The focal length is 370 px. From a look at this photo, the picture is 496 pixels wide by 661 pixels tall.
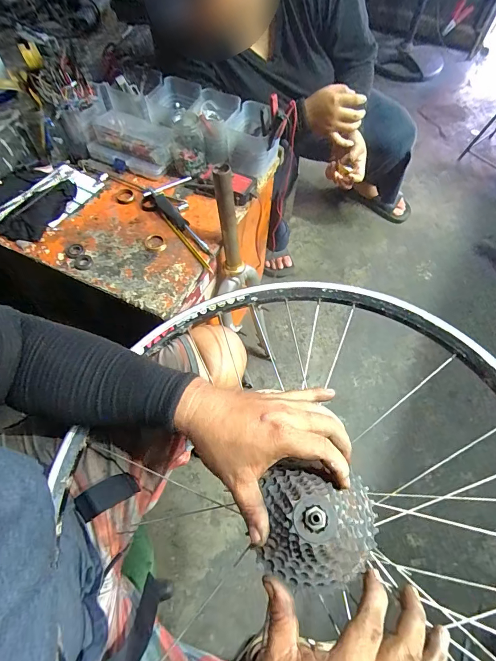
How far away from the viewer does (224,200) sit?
58.6 cm

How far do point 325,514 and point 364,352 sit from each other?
81.2 centimetres

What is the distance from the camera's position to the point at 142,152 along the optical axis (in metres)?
0.721

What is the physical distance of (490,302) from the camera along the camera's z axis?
1222 millimetres

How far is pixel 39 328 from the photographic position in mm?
408

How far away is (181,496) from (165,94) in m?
0.916

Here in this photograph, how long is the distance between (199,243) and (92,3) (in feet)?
2.045

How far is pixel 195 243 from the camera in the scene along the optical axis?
2.169ft

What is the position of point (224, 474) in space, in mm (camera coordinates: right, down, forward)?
(-22, 135, 342)

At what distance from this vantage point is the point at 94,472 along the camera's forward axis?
448 mm

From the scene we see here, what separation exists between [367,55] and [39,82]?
2.213 ft

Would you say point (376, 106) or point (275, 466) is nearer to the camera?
point (275, 466)

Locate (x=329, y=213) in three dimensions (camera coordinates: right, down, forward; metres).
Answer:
(0.306, -0.437, 1.370)

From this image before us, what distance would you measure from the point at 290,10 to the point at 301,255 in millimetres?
661

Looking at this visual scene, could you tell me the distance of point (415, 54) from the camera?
6.323 ft

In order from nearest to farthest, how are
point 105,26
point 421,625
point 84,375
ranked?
point 421,625, point 84,375, point 105,26

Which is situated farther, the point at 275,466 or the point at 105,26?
the point at 105,26

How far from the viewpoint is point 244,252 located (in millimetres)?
817

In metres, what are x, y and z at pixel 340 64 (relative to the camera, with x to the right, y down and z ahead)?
(0.205, -0.590, 0.809)

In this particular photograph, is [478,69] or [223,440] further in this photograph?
[478,69]

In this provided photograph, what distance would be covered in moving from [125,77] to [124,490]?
0.776 m

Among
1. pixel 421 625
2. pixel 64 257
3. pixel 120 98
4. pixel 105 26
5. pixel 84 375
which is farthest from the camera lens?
pixel 105 26

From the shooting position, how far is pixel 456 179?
4.917 feet
